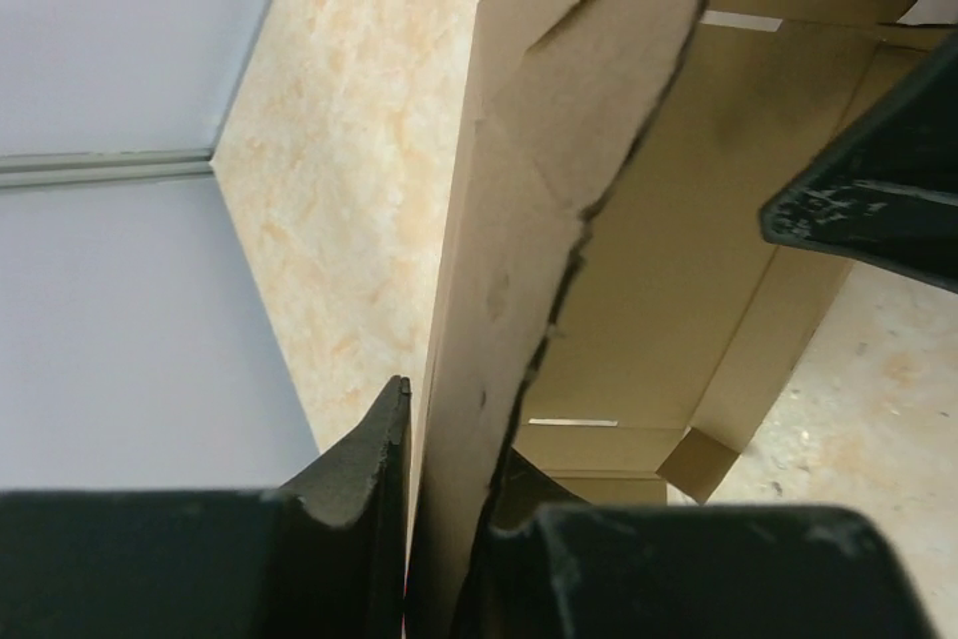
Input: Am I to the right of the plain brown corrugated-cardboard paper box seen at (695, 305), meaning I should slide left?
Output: nope
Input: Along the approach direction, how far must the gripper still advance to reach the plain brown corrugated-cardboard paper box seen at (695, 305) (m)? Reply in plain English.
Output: Counting only the direction the gripper points, the plain brown corrugated-cardboard paper box seen at (695, 305) is ahead of the jaw tips by 0.091 metres.
